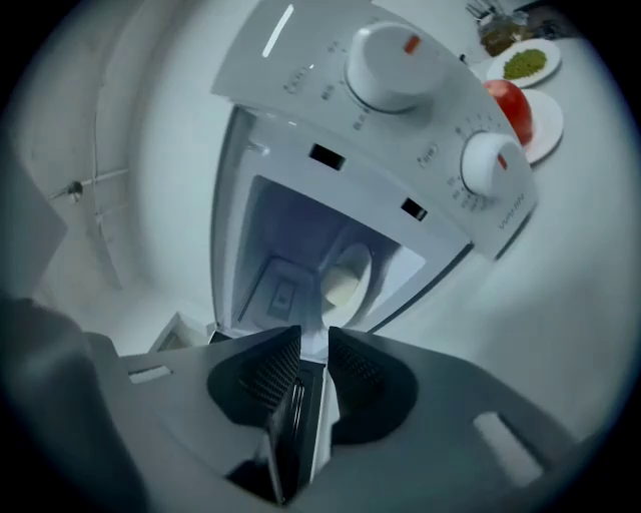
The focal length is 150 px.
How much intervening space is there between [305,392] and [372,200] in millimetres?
347

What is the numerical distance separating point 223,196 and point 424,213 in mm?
167

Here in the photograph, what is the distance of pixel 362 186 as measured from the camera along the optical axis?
0.100m

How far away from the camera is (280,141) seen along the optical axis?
85mm

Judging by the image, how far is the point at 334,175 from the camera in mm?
98

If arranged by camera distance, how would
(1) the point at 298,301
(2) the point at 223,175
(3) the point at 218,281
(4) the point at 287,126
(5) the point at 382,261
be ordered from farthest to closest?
(1) the point at 298,301, (5) the point at 382,261, (3) the point at 218,281, (2) the point at 223,175, (4) the point at 287,126

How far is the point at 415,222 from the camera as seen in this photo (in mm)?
112

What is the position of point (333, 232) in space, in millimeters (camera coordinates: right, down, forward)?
(44, -59, 431)

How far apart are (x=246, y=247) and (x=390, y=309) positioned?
0.633 feet

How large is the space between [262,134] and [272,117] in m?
0.013

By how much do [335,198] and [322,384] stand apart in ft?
1.119

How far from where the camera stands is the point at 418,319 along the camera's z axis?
162 mm

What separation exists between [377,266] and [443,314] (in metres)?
0.109

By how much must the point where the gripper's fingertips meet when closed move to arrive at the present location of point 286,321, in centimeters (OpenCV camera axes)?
(-6.7, 11.0, 23.5)

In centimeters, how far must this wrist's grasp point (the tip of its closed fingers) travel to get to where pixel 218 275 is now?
13.0

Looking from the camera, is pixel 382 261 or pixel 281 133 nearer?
pixel 281 133

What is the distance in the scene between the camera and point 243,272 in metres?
0.182

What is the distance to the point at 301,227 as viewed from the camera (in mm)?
432

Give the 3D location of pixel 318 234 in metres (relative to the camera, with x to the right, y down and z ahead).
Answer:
(0.003, -0.054, 0.441)

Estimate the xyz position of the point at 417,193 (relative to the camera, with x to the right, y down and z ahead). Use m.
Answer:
(0.075, -0.045, 0.098)

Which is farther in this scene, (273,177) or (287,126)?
(273,177)

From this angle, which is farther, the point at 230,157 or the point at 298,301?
the point at 298,301

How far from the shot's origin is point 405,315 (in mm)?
185

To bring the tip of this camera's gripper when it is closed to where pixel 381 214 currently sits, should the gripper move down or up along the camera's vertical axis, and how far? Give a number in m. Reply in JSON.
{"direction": "up", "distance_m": 0.083}

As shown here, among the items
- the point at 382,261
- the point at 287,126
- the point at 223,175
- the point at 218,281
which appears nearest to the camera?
the point at 287,126

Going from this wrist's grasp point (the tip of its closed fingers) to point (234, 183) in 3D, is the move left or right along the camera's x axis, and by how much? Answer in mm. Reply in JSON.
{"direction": "left", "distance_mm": 58}

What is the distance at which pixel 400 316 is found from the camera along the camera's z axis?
19.2cm
